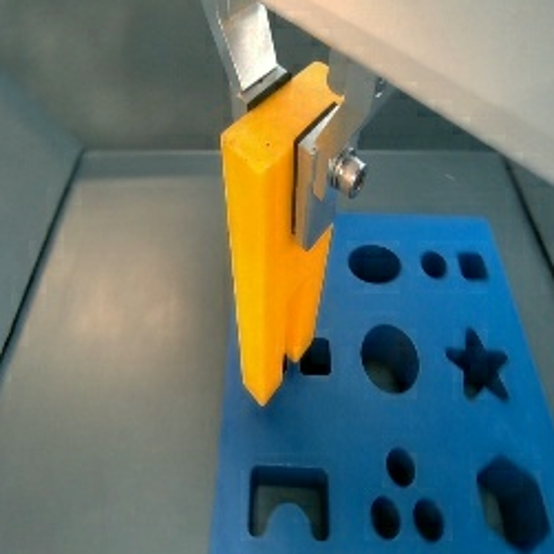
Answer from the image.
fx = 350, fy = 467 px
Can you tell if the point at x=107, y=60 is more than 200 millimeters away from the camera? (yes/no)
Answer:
Yes.
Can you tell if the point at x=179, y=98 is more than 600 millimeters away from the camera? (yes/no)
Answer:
No.
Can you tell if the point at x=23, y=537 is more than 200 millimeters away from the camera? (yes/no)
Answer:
Yes.
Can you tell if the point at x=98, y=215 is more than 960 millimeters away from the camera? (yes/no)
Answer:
No.
